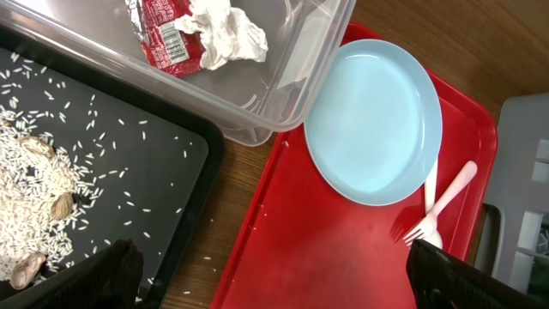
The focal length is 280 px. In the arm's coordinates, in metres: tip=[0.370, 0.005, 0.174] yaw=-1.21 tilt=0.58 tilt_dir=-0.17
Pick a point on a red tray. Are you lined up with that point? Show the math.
Red tray: at (319, 256)
Where the gripper would land: (214, 196)
Gap right in the image ≈ 0.115 m
Gap up in the image ≈ -0.068 m
Image right, in the arm's axes = (cos(yaw), sin(yaw)) = (cos(-1.21), sin(-1.21)) = (0.353, -0.936)
Image up, in the arm's axes = (-sin(yaw), cos(yaw)) = (0.936, 0.353)
Move = gap right × image right + gap up × image up = 0.115 × (0.353, -0.936) + (-0.068) × (0.936, 0.353) = (-0.023, -0.132) m
Goal = tip + move = (0.370, 0.005) + (-0.023, -0.132) = (0.347, -0.127) m
Distance to move = √((-0.023)² + (-0.132)²) = 0.134 m
Lined up (within 0.02 m)? 0.134 ≥ 0.02, so no
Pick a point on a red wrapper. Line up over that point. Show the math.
Red wrapper: at (174, 51)
Where the gripper would land: (214, 196)
Gap right in the image ≈ -0.039 m
Gap up in the image ≈ 0.130 m
Image right, in the arm's axes = (cos(yaw), sin(yaw)) = (cos(-1.21), sin(-1.21)) = (0.353, -0.936)
Image up, in the arm's axes = (-sin(yaw), cos(yaw)) = (0.936, 0.353)
Move = gap right × image right + gap up × image up = -0.039 × (0.353, -0.936) + 0.130 × (0.936, 0.353) = (0.108, 0.082) m
Goal = tip + move = (0.370, 0.005) + (0.108, 0.082) = (0.478, 0.087) m
Distance to move = √(0.108² + 0.082²) = 0.136 m
Lined up before moving (within 0.02 m)? 0.136 ≥ 0.02, so no
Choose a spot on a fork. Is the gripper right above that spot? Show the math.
Fork: at (424, 230)
Where the gripper would land: (214, 196)
Gap right in the image ≈ 0.243 m
Gap up in the image ≈ -0.045 m
Image right, in the arm's axes = (cos(yaw), sin(yaw)) = (cos(-1.21), sin(-1.21)) = (0.353, -0.936)
Image up, in the arm's axes = (-sin(yaw), cos(yaw)) = (0.936, 0.353)
Move = gap right × image right + gap up × image up = 0.243 × (0.353, -0.936) + (-0.045) × (0.936, 0.353) = (0.044, -0.243) m
Goal = tip + move = (0.370, 0.005) + (0.044, -0.243) = (0.414, -0.238) m
Distance to move = √(0.044² + (-0.243)²) = 0.247 m
Lined up (within 0.02 m)? 0.247 ≥ 0.02, so no
